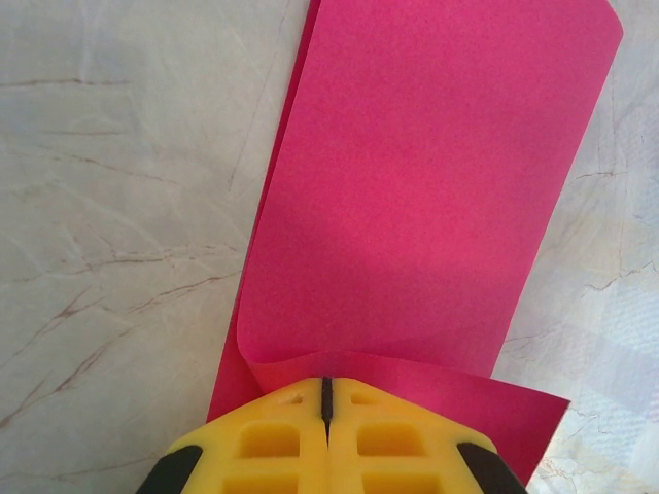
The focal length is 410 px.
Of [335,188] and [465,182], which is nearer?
[335,188]

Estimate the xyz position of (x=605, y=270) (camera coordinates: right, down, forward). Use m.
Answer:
(0.119, 0.009, 0.168)

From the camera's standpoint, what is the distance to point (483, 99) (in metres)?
0.097

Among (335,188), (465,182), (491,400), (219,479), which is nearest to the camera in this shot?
(219,479)

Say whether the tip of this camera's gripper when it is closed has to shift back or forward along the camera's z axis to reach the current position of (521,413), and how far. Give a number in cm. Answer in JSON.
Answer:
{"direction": "forward", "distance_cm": 2.8}

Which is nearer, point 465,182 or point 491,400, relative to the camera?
point 465,182

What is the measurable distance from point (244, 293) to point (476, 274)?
0.070 metres

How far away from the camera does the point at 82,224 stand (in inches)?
2.28

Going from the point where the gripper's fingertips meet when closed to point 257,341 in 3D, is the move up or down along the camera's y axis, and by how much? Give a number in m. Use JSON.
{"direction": "up", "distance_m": 0.017}

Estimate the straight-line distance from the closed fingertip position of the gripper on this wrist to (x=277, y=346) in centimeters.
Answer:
2.1

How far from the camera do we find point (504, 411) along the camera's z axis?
4.82 inches

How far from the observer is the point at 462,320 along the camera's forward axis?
0.381ft

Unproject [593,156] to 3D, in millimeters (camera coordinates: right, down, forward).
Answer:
(92, -31, 136)

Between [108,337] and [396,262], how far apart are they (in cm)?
6.1

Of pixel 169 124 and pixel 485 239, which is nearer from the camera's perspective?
pixel 169 124

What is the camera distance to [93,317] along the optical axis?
0.203 ft

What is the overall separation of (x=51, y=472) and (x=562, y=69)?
14.8 centimetres

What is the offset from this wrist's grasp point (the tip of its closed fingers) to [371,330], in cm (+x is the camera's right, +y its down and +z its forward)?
(1.1, -1.5, 0.4)

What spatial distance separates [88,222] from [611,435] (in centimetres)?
29.8

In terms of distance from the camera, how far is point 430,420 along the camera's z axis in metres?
0.070

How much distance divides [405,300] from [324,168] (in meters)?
0.041

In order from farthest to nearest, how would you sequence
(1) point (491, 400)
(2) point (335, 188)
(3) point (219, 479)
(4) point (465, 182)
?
1. (1) point (491, 400)
2. (4) point (465, 182)
3. (2) point (335, 188)
4. (3) point (219, 479)

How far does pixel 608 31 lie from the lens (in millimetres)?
120

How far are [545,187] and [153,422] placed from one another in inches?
4.80

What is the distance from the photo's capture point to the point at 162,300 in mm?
67

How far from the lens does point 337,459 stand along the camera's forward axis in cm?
6.0

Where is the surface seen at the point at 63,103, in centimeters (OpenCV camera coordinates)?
(-3.4, -1.9, 5.3)
